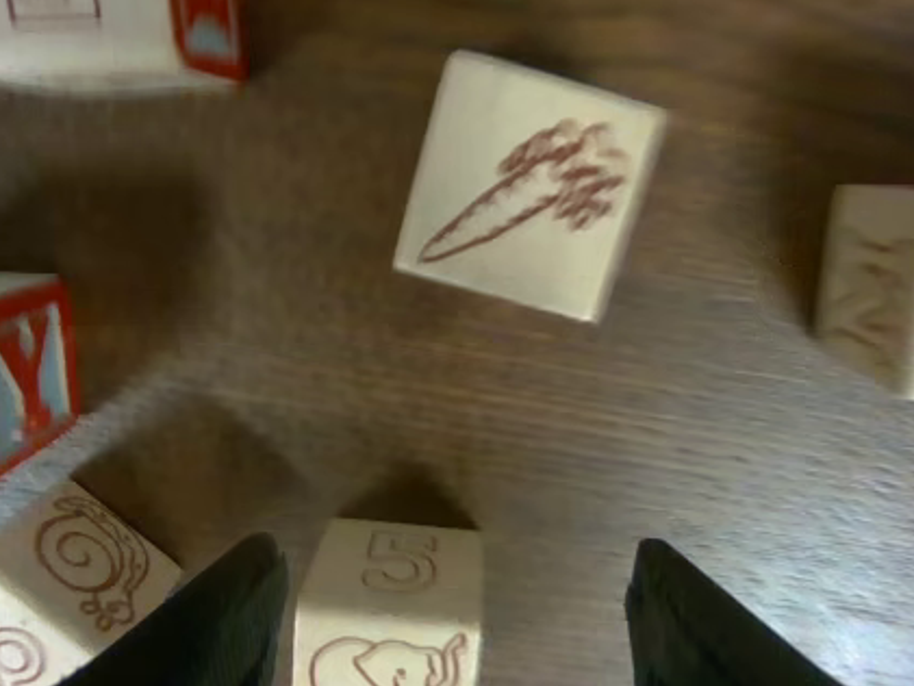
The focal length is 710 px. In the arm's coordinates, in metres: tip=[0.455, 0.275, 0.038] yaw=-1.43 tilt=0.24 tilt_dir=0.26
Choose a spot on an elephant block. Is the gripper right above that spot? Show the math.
Elephant block: pixel (387, 621)
Going straight down, the gripper lands at: (458, 449)
Offset right in the picture ≈ -0.011 m
Offset up in the picture ≈ -0.018 m
Picture right, in the arm's axes = (cos(yaw), sin(yaw)) = (cos(-1.43), sin(-1.43)) = (0.140, -0.990)
Picture up, in the arm's axes = (-sin(yaw), cos(yaw)) = (0.990, 0.140)
Move = offset right · picture right + offset up · picture up = -0.011 · (0.140, -0.990) + (-0.018) · (0.990, 0.140) = (-0.019, 0.008) m
Goal = tip + move = (0.455, 0.275) + (-0.019, 0.008) = (0.436, 0.283) m
Distance to move = √((-0.019)² + 0.008²) = 0.021 m
Lined up (within 0.02 m)? 0.021 ≥ 0.02, so no
